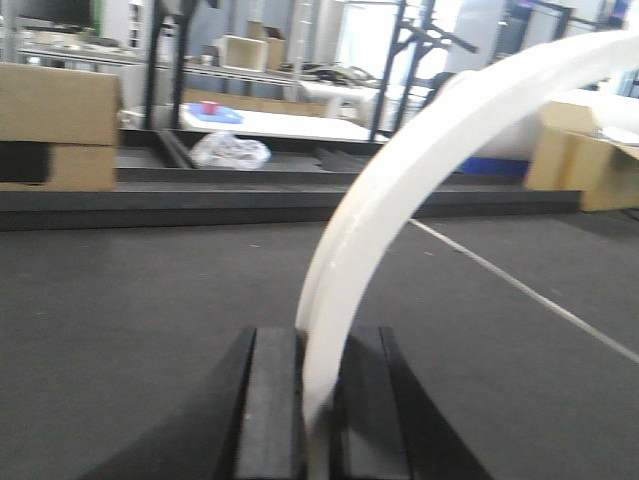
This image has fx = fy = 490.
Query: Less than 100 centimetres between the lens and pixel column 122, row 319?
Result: Yep
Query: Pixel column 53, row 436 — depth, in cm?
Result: I'd say 51.0 centimetres.
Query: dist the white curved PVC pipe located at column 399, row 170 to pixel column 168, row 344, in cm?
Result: 63.3 centimetres
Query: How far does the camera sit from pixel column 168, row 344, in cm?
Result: Approximately 67.0 centimetres.
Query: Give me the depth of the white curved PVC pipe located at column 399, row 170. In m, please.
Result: Depth: 0.100 metres.
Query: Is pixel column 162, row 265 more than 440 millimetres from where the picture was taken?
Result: Yep
